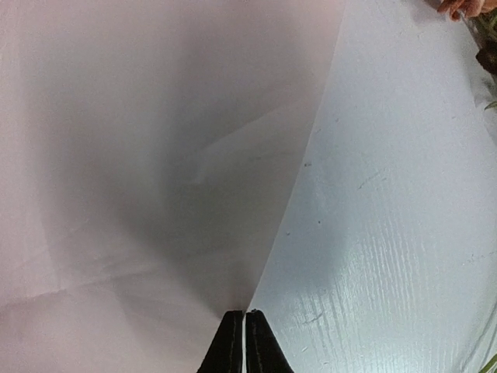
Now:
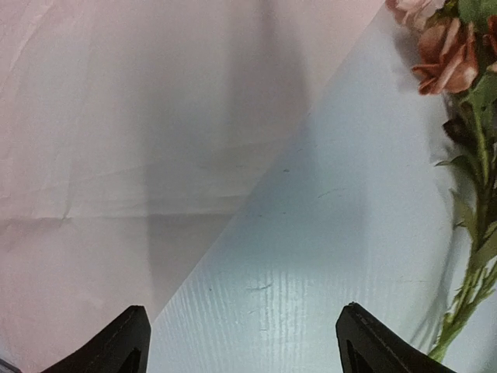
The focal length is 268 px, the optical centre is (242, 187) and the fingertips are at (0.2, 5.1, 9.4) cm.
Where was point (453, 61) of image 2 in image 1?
out of view
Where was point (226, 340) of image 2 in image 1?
out of view
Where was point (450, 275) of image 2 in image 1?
out of view
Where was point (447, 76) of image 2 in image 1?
out of view
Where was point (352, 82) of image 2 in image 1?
[359, 24]
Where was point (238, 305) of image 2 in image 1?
[288, 347]
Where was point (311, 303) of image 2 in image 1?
[375, 320]
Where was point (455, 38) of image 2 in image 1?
out of view
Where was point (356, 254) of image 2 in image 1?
[418, 245]
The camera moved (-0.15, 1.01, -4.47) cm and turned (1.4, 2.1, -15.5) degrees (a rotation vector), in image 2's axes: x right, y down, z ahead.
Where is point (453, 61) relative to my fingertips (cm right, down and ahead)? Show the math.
In image 1: out of view, so can't triangulate
Depth ≈ 9.5 cm
Right of the camera ≈ 10.6 cm
Down from the camera ≈ -6.3 cm
Offset = (right, down, depth) - fingertips = (10.6, -6.3, 9.5) - (0.2, 5.1, 9.4) = (10.4, -11.4, 0.1) cm
Between the fingers? no
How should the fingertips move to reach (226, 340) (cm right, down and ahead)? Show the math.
In image 1: out of view, so can't triangulate
Depth ≈ 16.5 cm
Right of the camera ≈ -1.1 cm
Down from the camera ≈ 10.7 cm
Offset = (right, down, depth) - fingertips = (-1.1, 10.7, 16.5) - (0.2, 5.1, 9.4) = (-1.3, 5.6, 7.1) cm
Between the fingers? no
